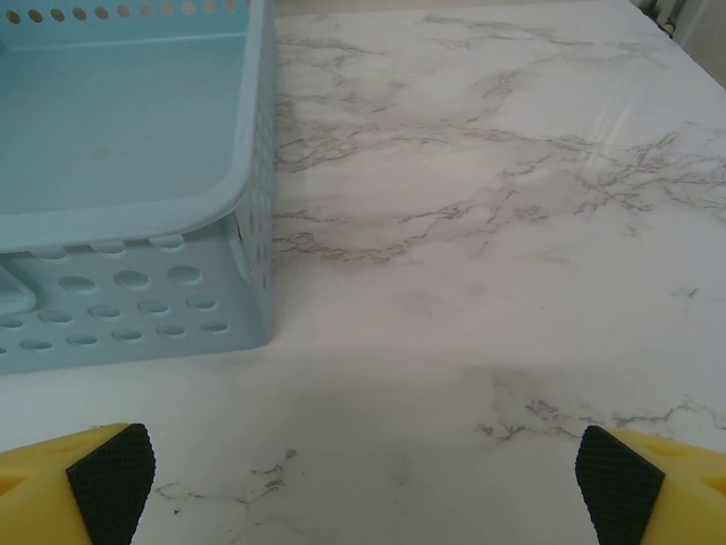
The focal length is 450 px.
Q1. Next, the distance between the spot at pixel column 439, row 58 and the spot at pixel column 469, row 481. Measure in centimeters. Roughly is fine. Tell me briefly.
A1. Around 28 cm, point to point.

Q2. Between the spot at pixel column 176, row 491 and the spot at pixel column 604, row 97, what's closest to the camera? Answer in a sentence.
A2. The closer one is the spot at pixel column 176, row 491.

Q3. What's the as-the-crow-flies distance from the spot at pixel column 697, row 390 to the spot at pixel column 176, row 491? Measure in centimeters. Roughly is fine. Tell me briefly.
A3. ~18 cm

Q4. The spot at pixel column 604, row 97 is how far from the spot at pixel column 137, row 200? Measure in centimeters. Roughly is fine. Answer in a sentence.
A4. It comes to 28 cm.

Q5. From the camera, how far is the spot at pixel column 137, row 200? Measure in centimeters. Roughly is fine. Tell me briefly.
A5. Depth: 22 cm.

Q6. The spot at pixel column 31, row 278 — depth? Measure in centimeters. Roughly is fine. Tell me briefly.
A6. About 11 cm from the camera.

